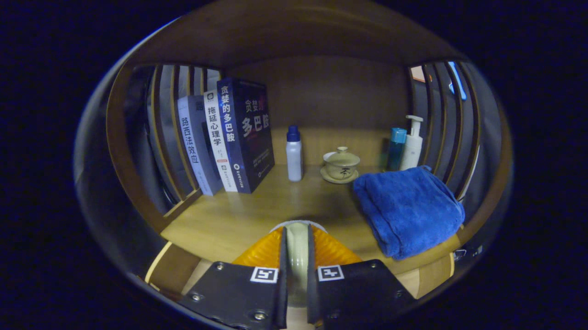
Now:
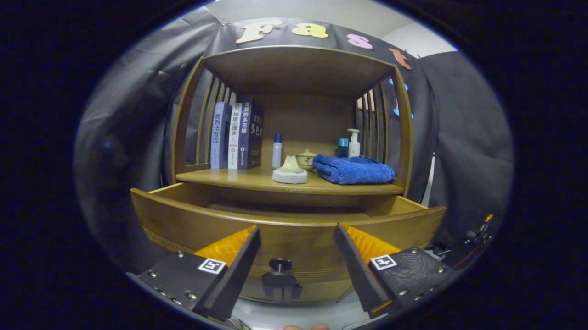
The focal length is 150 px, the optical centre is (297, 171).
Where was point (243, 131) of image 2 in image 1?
[230, 138]
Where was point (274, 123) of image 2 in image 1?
[285, 102]
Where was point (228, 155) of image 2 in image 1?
[220, 174]
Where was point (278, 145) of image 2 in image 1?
[295, 146]
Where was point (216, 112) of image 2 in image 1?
[181, 115]
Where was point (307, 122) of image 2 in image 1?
[337, 97]
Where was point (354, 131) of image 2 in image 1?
[416, 119]
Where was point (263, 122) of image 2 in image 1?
[267, 104]
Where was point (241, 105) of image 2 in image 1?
[217, 93]
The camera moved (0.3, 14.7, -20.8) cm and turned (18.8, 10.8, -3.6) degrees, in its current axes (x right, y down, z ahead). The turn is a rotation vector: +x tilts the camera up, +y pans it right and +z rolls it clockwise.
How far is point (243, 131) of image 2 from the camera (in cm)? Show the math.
Match in image 1: (230, 138)
Lens distortion: too large to triangulate
Depth ~ 44.7 cm
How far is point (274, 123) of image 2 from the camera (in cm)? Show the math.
Match in image 1: (285, 102)
Lens distortion: too large to triangulate
Depth ~ 60.5 cm
